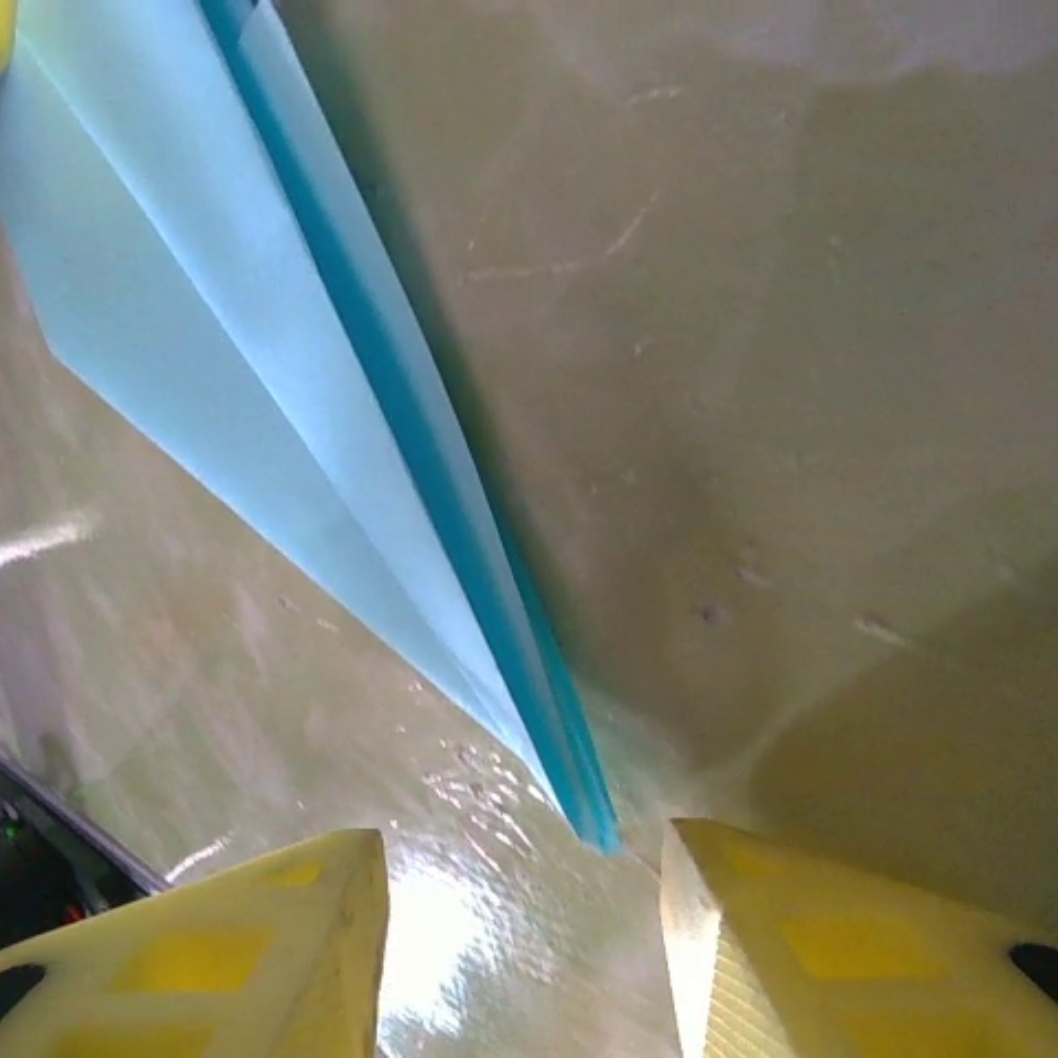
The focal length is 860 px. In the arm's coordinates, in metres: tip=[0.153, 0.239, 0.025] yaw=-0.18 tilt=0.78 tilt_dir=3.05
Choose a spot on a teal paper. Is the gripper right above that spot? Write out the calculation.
Teal paper: pixel (210, 276)
Going straight down, the gripper lands at: (603, 799)
Error right in the picture ≈ -0.069 m
Error up in the picture ≈ 0.053 m
Picture right, in the arm's axes = (cos(yaw), sin(yaw)) = (cos(-0.18), sin(-0.18)) = (0.984, -0.179)
Picture up, in the arm's axes = (-sin(yaw), cos(yaw)) = (0.179, 0.984)
Move = error right · picture right + error up · picture up = -0.069 · (0.984, -0.179) + 0.053 · (0.179, 0.984) = (-0.058, 0.065) m
Target = tip + move = (0.153, 0.239) + (-0.058, 0.065) = (0.095, 0.304) m
Distance to move = √((-0.058)² + 0.065²) = 0.087 m
Lined up (within 0.02 m)? 0.087 ≥ 0.02, so no
